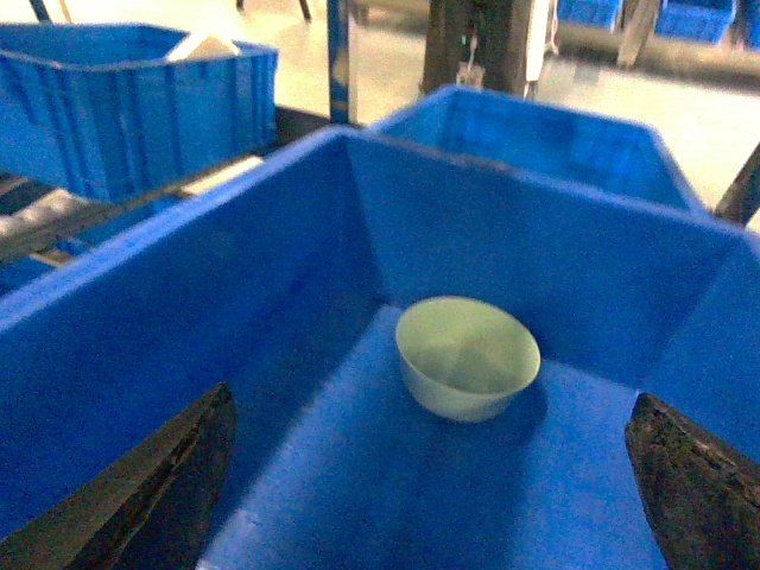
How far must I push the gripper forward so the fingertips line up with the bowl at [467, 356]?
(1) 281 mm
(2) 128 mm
(1)
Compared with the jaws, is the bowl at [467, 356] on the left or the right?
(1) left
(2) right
(2)
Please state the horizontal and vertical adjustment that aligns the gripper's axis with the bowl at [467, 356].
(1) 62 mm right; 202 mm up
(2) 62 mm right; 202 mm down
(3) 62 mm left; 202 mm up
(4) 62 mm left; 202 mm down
(2)
